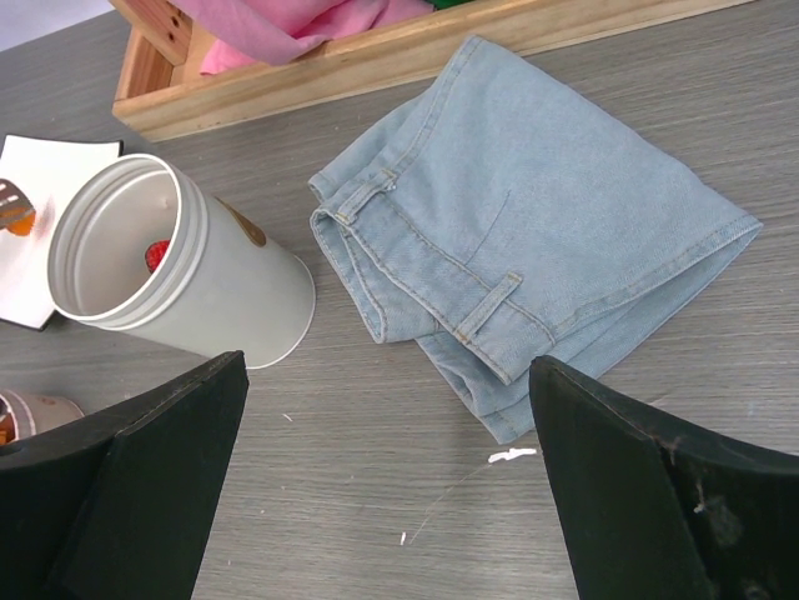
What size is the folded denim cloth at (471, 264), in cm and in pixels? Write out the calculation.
Physical size: about 22.1 cm
Opposite edges: (383, 343), (627, 128)
Size in the image = sqrt((627 - 383)^2 + (343 - 128)^2) = 325 px
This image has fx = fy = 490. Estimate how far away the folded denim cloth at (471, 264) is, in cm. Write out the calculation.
Distance from the camera = focal length * physical size / size in the image = 490 * 22.1 / 325 = 33.3 cm
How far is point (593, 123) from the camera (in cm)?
33.5
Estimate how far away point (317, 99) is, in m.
0.458
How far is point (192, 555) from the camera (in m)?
0.112
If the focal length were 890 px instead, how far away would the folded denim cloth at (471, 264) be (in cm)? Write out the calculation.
Distance from the camera = focal length * physical size / size in the image = 890 * 22.1 / 325 = 60.5 cm
